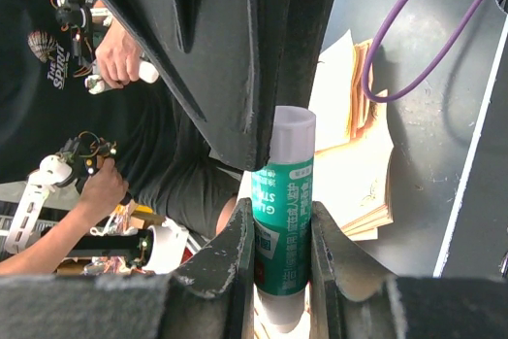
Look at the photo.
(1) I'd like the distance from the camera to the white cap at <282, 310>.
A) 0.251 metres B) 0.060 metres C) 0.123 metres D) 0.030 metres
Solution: C
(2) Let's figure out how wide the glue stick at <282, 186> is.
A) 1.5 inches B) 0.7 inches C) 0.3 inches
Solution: B
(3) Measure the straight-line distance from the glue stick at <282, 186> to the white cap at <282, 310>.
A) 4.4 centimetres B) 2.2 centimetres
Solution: A
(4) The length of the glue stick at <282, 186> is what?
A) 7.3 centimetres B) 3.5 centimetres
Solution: A
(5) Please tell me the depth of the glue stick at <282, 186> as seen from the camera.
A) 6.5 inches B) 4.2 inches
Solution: B
